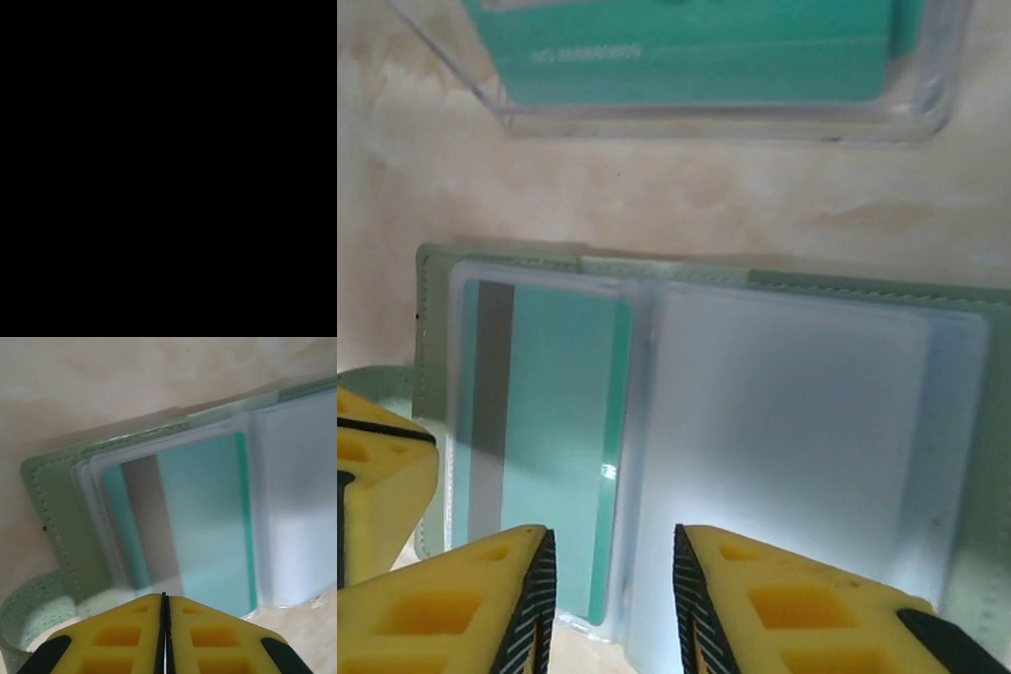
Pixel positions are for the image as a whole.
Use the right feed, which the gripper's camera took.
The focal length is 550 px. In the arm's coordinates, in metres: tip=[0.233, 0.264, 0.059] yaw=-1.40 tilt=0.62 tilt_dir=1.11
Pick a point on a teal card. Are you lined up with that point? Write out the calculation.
Teal card: at (695, 55)
Going straight down, the gripper lands at: (700, 481)
Gap right in the picture ≈ 0.002 m
Gap up in the picture ≈ 0.089 m
Picture right, in the arm's axes = (cos(yaw), sin(yaw)) = (cos(-1.40), sin(-1.40)) = (0.170, -0.985)
Picture up, in the arm's axes = (-sin(yaw), cos(yaw)) = (0.985, 0.170)
Move = gap right · picture right + gap up · picture up = 0.002 · (0.170, -0.985) + 0.089 · (0.985, 0.170) = (0.088, 0.013) m
Target = tip + move = (0.233, 0.264) + (0.088, 0.013) = (0.321, 0.277) m
Distance to move = √(0.088² + 0.013²) = 0.089 m
Lined up (within 0.02 m)? 0.089 ≥ 0.02, so no
